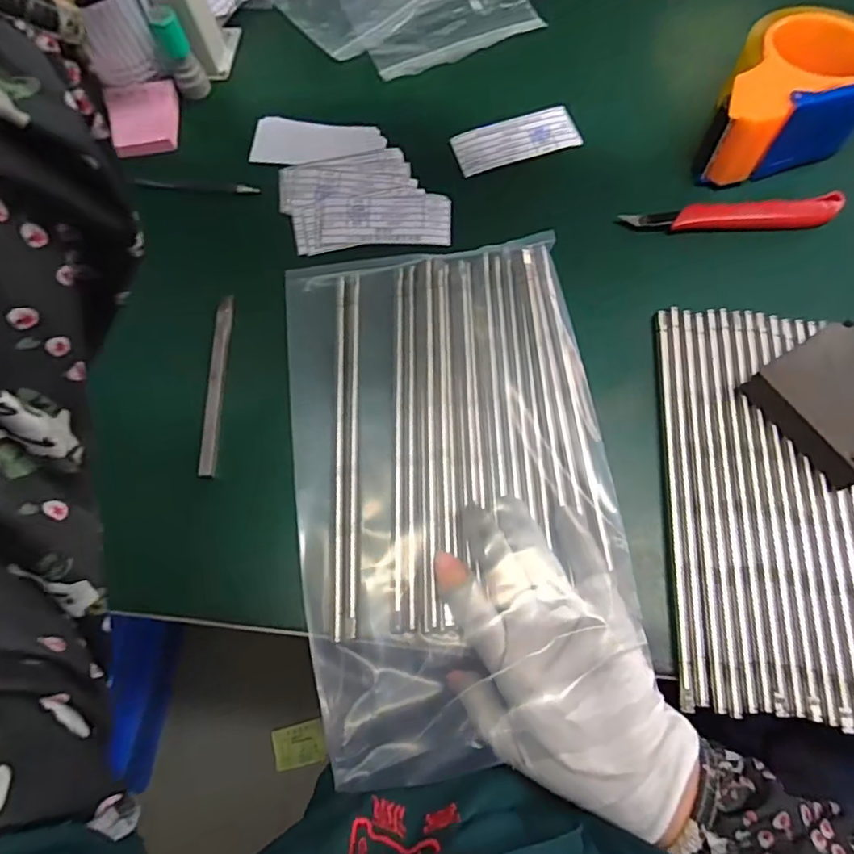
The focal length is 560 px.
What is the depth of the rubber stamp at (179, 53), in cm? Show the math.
Edges: (154, 6), (202, 100)
Real span across the view ≈ 8.6 cm
Span in pixels = √((202 - 154)² + (100 - 6)²) = 106 px
Depth = focal length × real span / span in pixels = 560 × 8.6 / 106 = 45.4 cm
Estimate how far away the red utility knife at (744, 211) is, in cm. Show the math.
Edges: (619, 225), (845, 205)
Real span across the view ≈ 16.5 cm
Span in pixels = √((845 - 619)² + (225 - 205)²) = 227 px
Depth = focal length × real span / span in pixels = 560 × 16.5 / 227 = 40.7 cm
